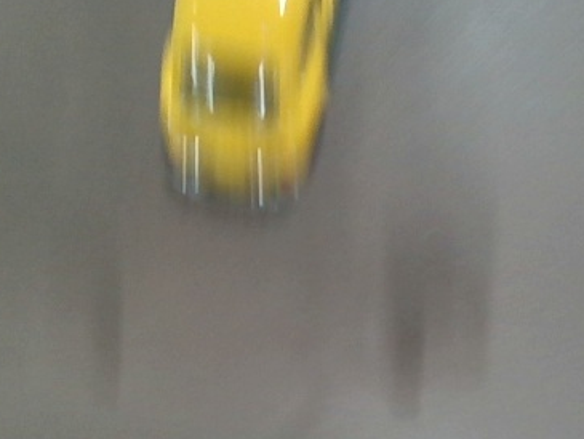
Measured in 3D, the distance from the spot at pixel (341, 348) to the car located at (261, 31) is 9.8 cm.
From where the picture was taken, the car located at (261, 31) is about 14.9 cm away.
Out of the spot at pixel (224, 322) and the spot at pixel (204, 56), closest to the camera is the spot at pixel (204, 56).
The spot at pixel (341, 348) has a depth from the camera of 19.2 cm.
The estimated depth of the spot at pixel (77, 71) from the camera is 20.4 cm.
